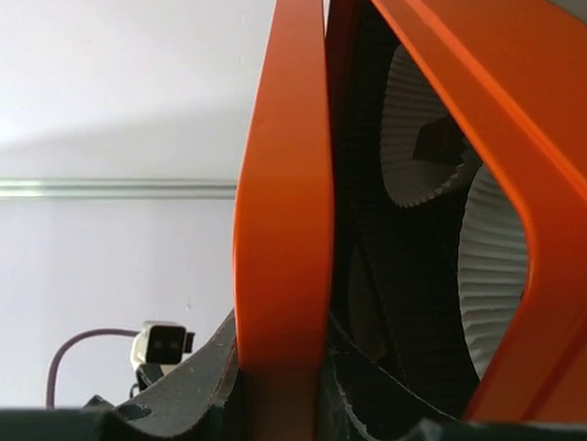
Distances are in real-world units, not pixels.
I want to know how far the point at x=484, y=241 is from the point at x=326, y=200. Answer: Around 9.2 cm
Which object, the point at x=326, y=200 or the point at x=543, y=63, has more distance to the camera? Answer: The point at x=543, y=63
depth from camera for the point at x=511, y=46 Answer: Around 13.0 cm
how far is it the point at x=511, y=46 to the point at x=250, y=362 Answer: Around 10.3 cm
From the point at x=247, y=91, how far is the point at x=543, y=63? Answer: Around 51.8 cm
